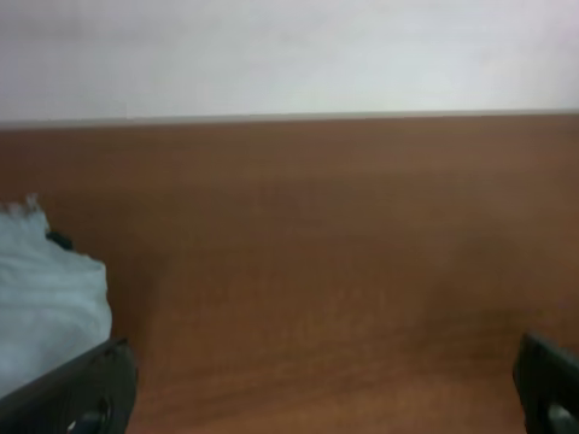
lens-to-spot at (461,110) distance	64 centimetres
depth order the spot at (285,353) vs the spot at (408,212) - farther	The spot at (408,212)
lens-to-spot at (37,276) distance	29 centimetres
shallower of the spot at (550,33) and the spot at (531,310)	The spot at (531,310)
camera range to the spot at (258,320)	35 centimetres
